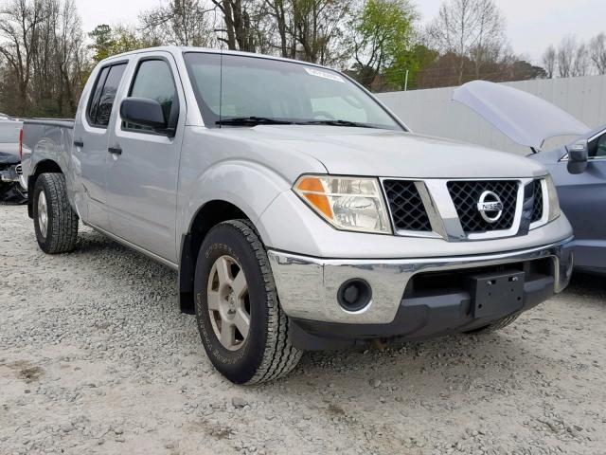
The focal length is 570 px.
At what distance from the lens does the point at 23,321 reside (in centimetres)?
364

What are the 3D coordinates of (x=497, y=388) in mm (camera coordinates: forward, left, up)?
(2906, -999, -824)

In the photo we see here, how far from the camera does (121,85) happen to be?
4105 mm

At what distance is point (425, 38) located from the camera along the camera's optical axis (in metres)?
48.4

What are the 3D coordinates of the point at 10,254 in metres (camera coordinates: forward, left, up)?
(5.58, 2.88, -0.27)

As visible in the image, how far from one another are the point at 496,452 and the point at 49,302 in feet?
10.3

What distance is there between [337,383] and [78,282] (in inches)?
104

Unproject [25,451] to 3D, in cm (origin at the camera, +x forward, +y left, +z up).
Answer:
(221, 109, -88)

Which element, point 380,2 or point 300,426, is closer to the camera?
point 300,426

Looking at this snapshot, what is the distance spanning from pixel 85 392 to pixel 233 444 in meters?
0.85

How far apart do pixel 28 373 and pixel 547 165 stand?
13.8ft

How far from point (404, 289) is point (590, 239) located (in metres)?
2.80

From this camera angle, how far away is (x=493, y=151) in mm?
2979

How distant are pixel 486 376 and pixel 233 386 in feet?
4.43

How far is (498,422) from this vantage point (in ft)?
8.39

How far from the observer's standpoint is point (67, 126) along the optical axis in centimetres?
491

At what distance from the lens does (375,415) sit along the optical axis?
8.50ft

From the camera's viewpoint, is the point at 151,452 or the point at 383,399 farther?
the point at 383,399

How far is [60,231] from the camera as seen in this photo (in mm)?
5254

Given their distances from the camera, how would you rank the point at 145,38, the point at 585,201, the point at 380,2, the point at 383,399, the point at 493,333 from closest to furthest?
the point at 383,399 < the point at 493,333 < the point at 585,201 < the point at 145,38 < the point at 380,2

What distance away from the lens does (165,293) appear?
14.3 ft

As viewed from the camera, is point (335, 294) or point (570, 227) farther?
point (570, 227)

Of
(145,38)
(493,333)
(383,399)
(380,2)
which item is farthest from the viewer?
(380,2)
